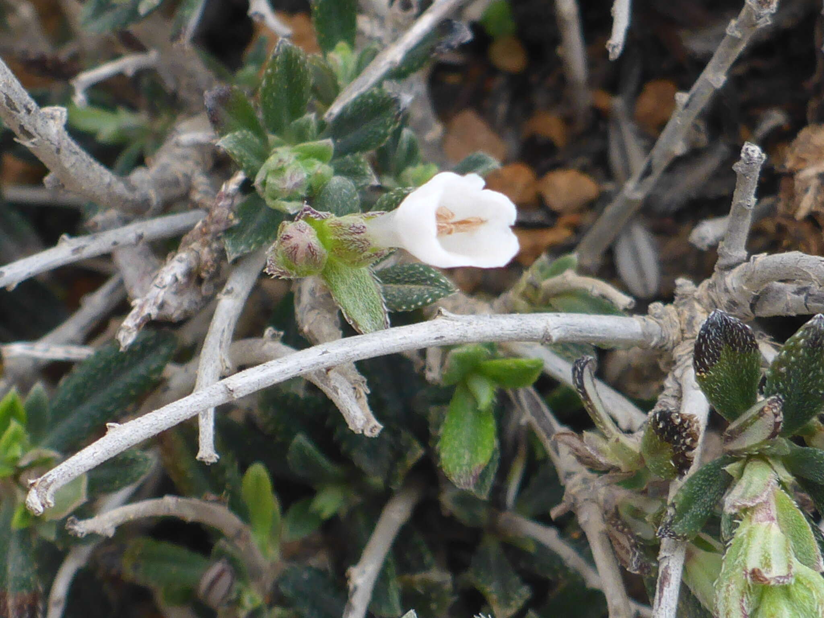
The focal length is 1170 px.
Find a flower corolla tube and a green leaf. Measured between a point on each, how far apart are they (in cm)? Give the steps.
Flower corolla tube: at (452, 224), depth ≈ 9.7 cm
Green leaf: at (105, 387), depth ≈ 11.7 cm
Difference across the image ≈ 3.7 cm
Depth difference = 11.7 − 9.7 = 2.0 cm
Straight-line distance = √(difference across the image² + depth difference²) = √(3.7² + 2.0²) = 4.2 cm
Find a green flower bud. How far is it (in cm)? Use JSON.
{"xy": [296, 251], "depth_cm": 9.4}
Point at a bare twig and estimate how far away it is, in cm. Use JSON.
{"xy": [338, 357], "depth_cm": 9.2}
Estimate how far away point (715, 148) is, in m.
0.136
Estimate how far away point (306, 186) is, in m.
0.104
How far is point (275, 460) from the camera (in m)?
0.121
